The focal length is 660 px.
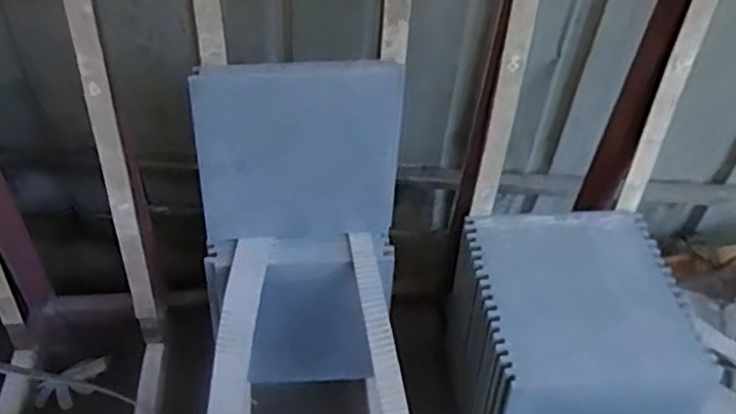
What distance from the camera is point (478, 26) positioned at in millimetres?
1343

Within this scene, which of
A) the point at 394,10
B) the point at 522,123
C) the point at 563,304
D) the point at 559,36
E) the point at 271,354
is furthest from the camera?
the point at 522,123

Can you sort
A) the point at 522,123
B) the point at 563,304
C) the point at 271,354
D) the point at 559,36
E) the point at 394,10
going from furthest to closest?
the point at 522,123 > the point at 559,36 > the point at 271,354 > the point at 563,304 > the point at 394,10

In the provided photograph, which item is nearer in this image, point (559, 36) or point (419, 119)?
point (559, 36)

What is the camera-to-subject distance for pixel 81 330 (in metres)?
1.426

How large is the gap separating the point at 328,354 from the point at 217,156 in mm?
435

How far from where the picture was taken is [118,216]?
110.3 cm

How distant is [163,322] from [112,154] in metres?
0.488

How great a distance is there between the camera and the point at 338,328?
1.181m

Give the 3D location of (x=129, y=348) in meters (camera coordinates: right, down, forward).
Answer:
(-0.580, 0.344, 1.541)

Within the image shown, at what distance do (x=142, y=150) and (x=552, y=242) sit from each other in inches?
40.26

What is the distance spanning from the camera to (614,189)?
1.211 meters

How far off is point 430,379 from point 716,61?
0.875 m

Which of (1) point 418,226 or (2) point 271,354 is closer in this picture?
(2) point 271,354

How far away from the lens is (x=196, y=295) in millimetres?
1419

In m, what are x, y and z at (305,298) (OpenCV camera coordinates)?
(-0.109, 0.158, 1.129)

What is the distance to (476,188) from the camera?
1139 mm

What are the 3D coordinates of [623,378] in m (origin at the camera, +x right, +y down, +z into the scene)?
(0.366, 0.248, 0.991)

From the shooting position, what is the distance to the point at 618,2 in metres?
1.305

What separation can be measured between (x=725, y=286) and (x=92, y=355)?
146.9cm

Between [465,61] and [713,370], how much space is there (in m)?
0.751

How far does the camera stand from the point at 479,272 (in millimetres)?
1105

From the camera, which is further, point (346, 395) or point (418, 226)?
point (418, 226)
